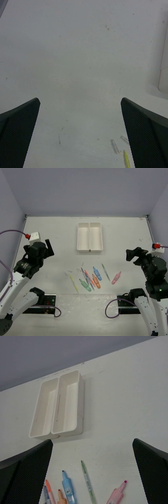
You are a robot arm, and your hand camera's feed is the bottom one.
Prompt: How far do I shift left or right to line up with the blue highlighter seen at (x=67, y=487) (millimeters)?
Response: Left 77 millimeters

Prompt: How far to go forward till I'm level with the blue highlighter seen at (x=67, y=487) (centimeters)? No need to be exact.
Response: About 3 centimeters

